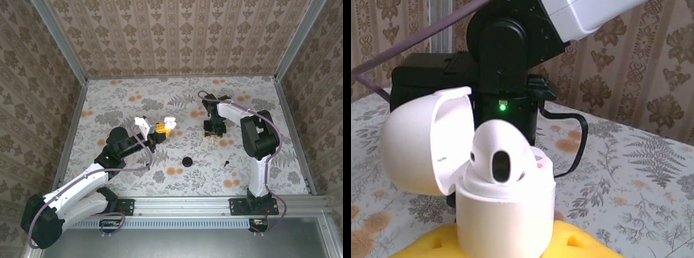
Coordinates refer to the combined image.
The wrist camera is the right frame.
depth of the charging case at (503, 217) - 6.9 cm
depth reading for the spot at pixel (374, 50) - 74.5 cm
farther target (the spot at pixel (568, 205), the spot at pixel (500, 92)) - the spot at pixel (568, 205)
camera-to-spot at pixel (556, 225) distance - 8.6 cm
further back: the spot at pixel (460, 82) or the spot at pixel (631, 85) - the spot at pixel (631, 85)
